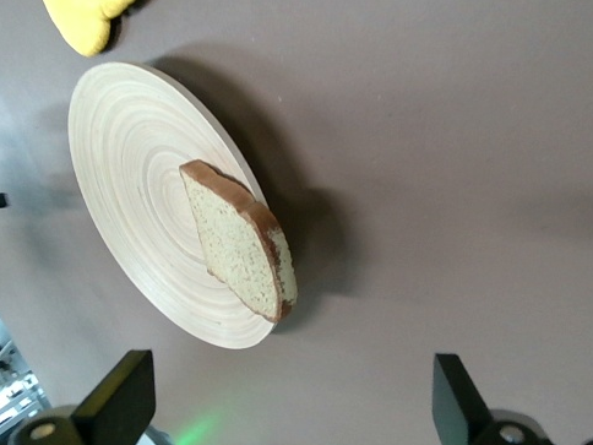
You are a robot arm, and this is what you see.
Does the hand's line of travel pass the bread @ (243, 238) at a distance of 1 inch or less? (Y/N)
N
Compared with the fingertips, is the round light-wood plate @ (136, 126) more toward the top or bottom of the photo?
top
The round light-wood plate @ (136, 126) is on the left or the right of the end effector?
left
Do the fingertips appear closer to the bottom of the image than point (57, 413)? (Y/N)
N
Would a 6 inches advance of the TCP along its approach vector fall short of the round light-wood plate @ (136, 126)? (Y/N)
Y
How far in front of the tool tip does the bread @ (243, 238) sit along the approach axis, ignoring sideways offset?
about 187 millimetres
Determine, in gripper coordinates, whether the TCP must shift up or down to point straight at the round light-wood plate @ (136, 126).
up
